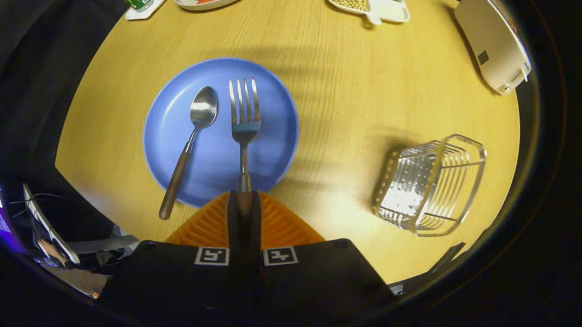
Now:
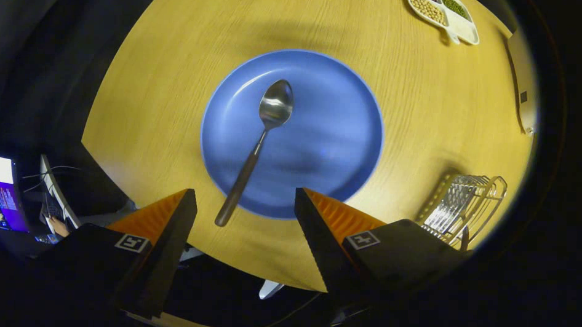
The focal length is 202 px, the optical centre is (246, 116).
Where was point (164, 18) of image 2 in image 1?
[119, 46]
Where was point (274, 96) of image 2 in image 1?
[201, 101]
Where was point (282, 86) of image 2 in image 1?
[207, 91]
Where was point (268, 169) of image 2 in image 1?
[202, 166]
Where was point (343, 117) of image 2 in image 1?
[262, 112]
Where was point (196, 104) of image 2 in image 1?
[142, 117]
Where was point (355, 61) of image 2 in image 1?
[273, 61]
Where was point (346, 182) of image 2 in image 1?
[271, 172]
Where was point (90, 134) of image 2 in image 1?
[61, 157]
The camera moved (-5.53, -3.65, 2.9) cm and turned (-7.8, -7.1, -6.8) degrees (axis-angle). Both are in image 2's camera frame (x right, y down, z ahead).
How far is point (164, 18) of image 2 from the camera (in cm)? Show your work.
Match in image 1: (119, 46)
Lens distortion: too large to triangulate
Depth by eye: about 37.5 cm
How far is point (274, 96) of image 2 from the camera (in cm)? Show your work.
Match in image 1: (201, 101)
Lens distortion: small
Corrected for the turn = (201, 101) rotated by (7.8, 7.1, 6.8) degrees = (230, 70)
Parallax in x = 230 - 274 = -44 px
Pixels from centre = 230 - 246 = -16 px
Depth = (focal length * move right - pixels from centre * move ahead) / parallax = (202 * (-5.53) - (-16) * 2.9) / (-44) = (-1117.06 - (-46.4)) / (-44) = -1070.66 / (-44) = 24.3 cm
